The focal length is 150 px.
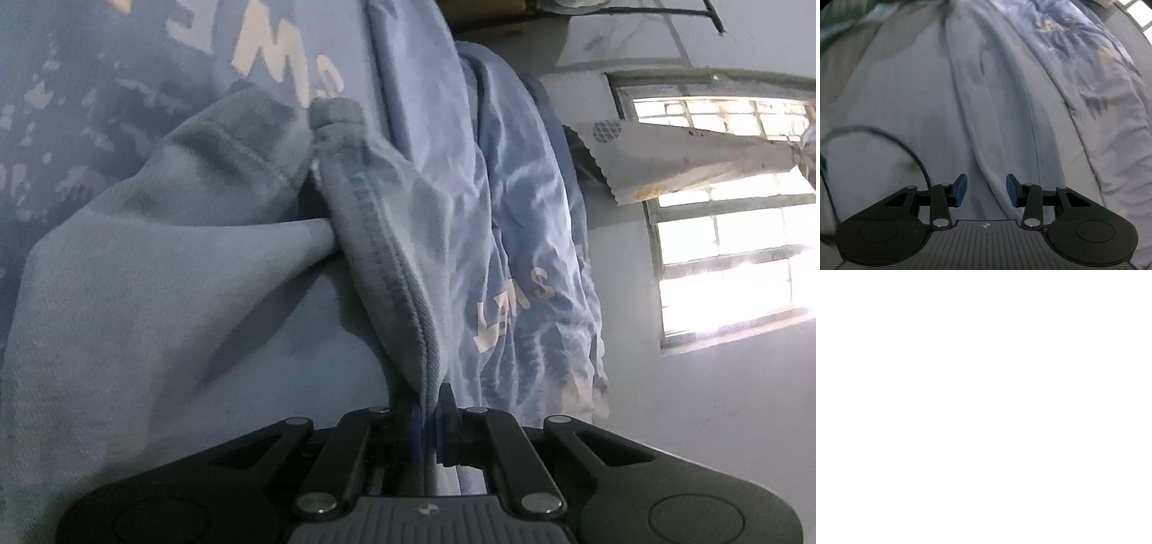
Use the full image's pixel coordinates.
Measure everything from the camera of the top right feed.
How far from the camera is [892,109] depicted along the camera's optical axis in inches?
6.88

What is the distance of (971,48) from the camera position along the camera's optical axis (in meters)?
0.274

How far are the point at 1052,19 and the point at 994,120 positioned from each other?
2.177 ft

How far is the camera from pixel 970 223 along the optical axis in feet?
0.191

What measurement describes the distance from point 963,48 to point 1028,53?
197 millimetres

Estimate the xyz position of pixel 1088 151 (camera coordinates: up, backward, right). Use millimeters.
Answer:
(-28, -354, 275)

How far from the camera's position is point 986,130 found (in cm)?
23.0

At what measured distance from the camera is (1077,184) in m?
0.303

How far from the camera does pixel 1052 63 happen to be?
0.399 metres

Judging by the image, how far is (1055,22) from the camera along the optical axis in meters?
0.505

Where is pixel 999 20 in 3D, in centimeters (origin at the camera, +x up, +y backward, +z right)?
(38.3, -38.2, 4.1)

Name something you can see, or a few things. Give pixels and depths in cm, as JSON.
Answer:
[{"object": "pale grey-blue fleece garment", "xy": [948, 108], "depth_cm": 21.6}]

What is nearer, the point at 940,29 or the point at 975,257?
the point at 975,257

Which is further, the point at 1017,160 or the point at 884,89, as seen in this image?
the point at 1017,160

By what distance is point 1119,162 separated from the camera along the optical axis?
1.309 ft

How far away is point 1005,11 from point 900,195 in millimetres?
621

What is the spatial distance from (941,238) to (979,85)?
0.244 meters

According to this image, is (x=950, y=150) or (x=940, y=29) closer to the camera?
(x=950, y=150)
